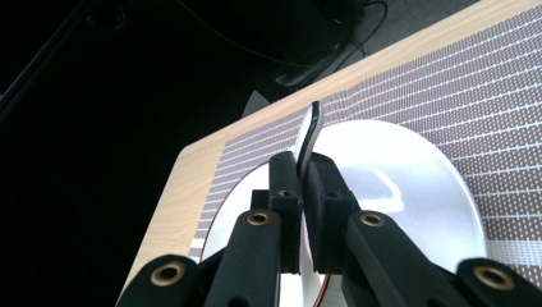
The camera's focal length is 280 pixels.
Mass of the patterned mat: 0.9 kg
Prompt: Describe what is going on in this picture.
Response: A black gripper is holding a thin, light-coloured object with a dark edge above a table. Below it are white plates or shallow dishes, one with a dark rim, on a grey and white patterned mat. The area beyond the table is mostly dark, with some cables visible.

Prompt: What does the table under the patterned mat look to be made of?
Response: It looks like light-coloured wood or a wood-effect board.

Prompt: Which sits closer to the camera, the point seen at 309,128 or the point at 377,134, in this frame?
Response: the point seen at 309,128

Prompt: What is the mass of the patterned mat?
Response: The patterned mat has a mass of 0.9 kg.

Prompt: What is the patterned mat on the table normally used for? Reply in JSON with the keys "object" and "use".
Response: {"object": "patterned mat", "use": "protecting and decorating a table under dishes"}

Prompt: distance from camera to the point at 133,160?
Response: 1117 mm

Prompt: distance from camera to the bowl seen at 395,166?
Response: 189 mm

